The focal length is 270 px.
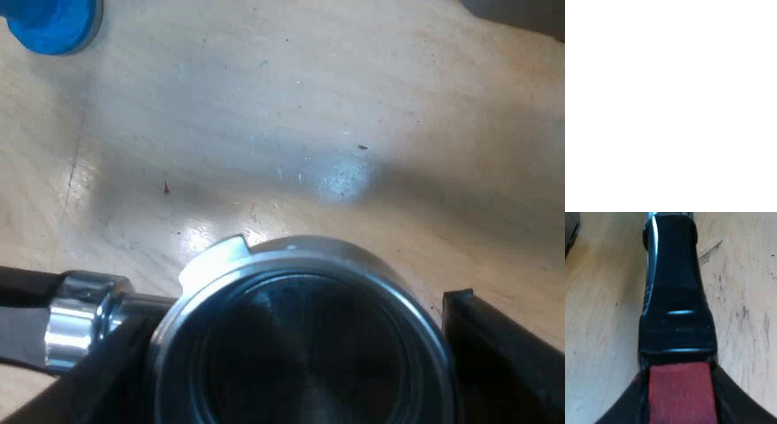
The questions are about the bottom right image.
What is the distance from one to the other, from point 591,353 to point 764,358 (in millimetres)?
162

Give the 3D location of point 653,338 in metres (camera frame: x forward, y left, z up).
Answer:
(0.091, 0.006, -0.007)

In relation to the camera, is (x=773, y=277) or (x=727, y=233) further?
(x=727, y=233)

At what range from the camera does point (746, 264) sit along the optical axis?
1.010 feet

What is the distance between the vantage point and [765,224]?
339 mm

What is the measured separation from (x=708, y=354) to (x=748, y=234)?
0.277 metres

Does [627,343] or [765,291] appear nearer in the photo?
[627,343]

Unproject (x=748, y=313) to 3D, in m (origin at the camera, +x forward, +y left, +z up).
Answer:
(0.277, -0.079, 0.005)

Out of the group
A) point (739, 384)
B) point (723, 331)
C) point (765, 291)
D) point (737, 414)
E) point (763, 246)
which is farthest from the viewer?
point (763, 246)

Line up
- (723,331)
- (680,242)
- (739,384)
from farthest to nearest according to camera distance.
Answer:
(723,331), (739,384), (680,242)

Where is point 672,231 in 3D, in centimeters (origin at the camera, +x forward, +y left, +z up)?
(12.6, -0.1, 4.0)

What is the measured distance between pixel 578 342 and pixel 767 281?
20.8 centimetres

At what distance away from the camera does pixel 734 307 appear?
0.279 meters

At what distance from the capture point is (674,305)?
101 millimetres

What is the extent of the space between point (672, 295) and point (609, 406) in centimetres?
4.7

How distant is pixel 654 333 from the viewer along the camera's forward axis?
9.3 centimetres

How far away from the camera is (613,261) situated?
0.303 meters

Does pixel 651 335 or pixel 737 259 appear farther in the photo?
pixel 737 259

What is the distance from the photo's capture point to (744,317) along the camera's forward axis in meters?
0.274

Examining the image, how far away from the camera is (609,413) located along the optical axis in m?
0.078

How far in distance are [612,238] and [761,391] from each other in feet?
0.762

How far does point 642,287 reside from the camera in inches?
11.32

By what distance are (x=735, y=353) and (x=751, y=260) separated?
11.9cm
